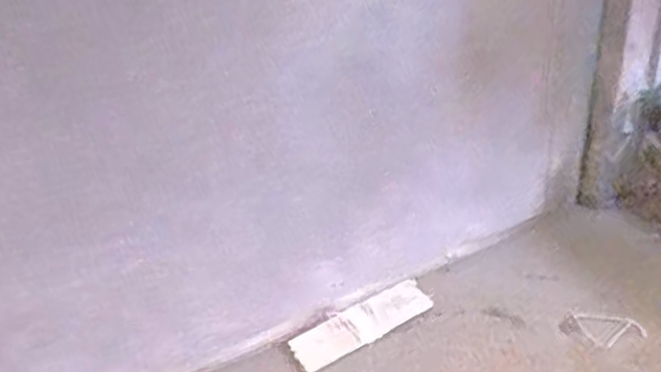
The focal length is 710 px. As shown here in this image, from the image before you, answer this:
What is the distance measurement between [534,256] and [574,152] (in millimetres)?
122

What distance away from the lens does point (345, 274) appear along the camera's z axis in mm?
723

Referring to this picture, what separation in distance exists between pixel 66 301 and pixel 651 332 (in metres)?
0.533

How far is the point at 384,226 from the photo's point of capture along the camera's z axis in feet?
2.357

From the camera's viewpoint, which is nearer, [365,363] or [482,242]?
[365,363]

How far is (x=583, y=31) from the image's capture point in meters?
0.700

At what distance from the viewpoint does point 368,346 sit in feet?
2.343

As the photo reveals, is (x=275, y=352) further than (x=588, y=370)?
Yes

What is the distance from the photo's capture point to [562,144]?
2.484 ft

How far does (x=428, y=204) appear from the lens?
2.375 ft

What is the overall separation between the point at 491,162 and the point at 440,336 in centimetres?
18.6

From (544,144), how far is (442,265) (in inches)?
6.68

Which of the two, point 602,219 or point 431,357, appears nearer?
point 431,357

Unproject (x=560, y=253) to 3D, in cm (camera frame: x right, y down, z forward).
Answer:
(24.7, 7.3, 75.8)

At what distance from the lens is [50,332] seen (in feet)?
2.015

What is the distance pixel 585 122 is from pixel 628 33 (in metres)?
0.114

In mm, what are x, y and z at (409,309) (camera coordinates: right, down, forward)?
(82, 128, 735)

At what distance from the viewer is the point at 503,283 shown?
2.427ft

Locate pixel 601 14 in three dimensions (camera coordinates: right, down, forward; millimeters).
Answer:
(263, -167, 676)

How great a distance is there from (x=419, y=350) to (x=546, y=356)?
12.1cm

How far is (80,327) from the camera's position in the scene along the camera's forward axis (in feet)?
2.072
